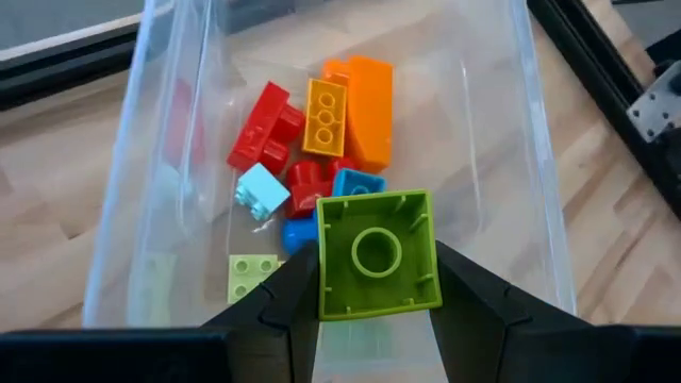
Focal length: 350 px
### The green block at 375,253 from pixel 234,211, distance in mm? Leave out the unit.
186

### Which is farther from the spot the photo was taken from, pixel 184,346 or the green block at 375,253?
green block at 375,253

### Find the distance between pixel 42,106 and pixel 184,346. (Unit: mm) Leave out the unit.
284

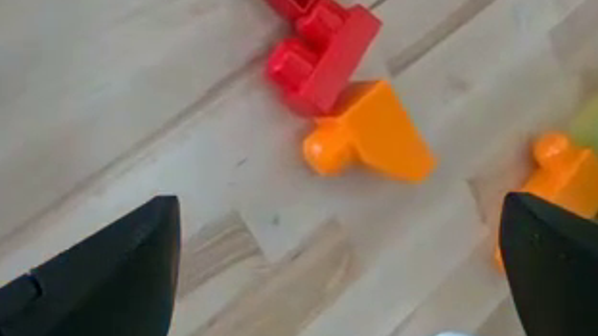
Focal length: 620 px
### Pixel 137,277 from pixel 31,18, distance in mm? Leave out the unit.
244

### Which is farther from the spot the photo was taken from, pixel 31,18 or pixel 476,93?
pixel 476,93

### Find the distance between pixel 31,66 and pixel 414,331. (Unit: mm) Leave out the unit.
277

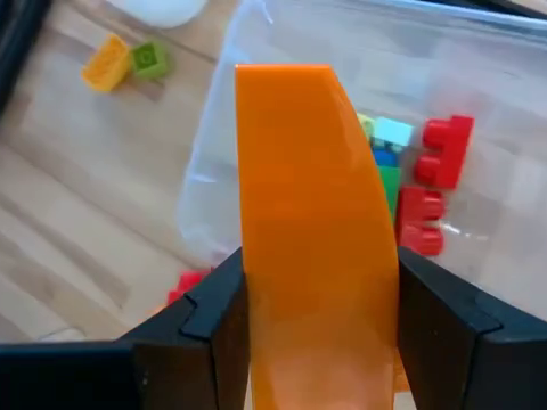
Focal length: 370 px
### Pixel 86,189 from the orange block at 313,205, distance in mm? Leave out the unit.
440

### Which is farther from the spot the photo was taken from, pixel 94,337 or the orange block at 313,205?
pixel 94,337

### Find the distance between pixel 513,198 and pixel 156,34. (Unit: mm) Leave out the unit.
420

